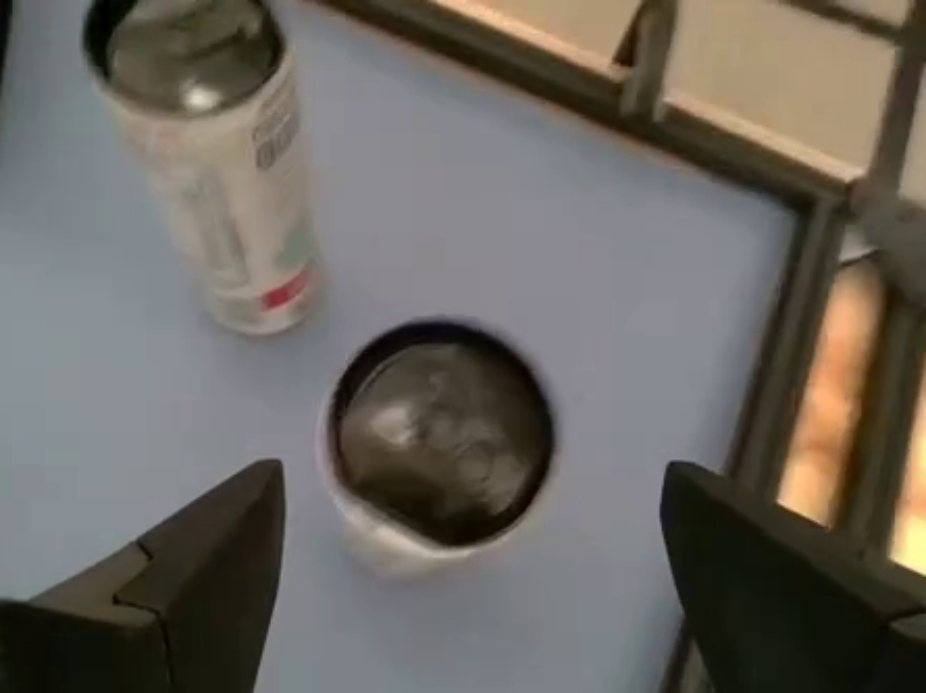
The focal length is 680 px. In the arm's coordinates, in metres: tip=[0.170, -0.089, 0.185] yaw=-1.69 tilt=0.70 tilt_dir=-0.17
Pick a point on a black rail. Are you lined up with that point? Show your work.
Black rail: at (779, 396)
Going straight down, the gripper lands at: (429, 568)
Gap right in the picture ~ 0.152 m
Gap up in the picture ~ 0.072 m
Picture right, in the arm's axes = (cos(yaw), sin(yaw)) = (cos(-1.69), sin(-1.69)) = (-0.119, -0.993)
Picture up, in the arm's axes = (-sin(yaw), cos(yaw)) = (0.993, -0.119)
Move = gap right * picture right + gap up * picture up = 0.152 * (-0.119, -0.993) + 0.072 * (0.993, -0.119) = (0.053, -0.160) m
Target = tip + move = (0.170, -0.089) + (0.053, -0.160) = (0.223, -0.249) m
Distance to move = sqrt(0.053**2 + (-0.160)**2) = 0.169 m
Lined up (within 0.02 m)? 0.169 >= 0.02, so no
